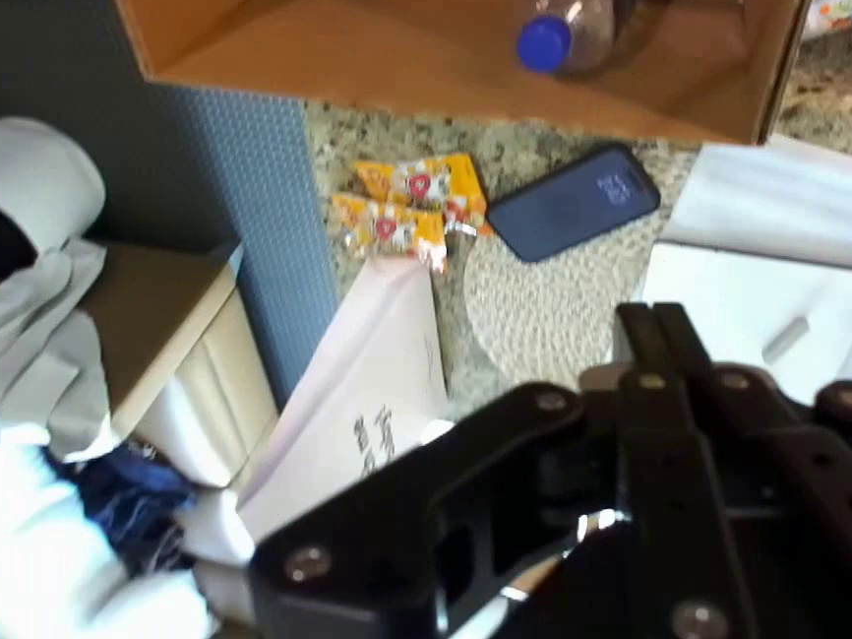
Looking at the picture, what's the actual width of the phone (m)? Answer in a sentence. To grasp the phone, the gripper must open about 0.075 m.
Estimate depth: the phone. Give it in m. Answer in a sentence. The estimated depth of the phone from the camera is 0.628 m.
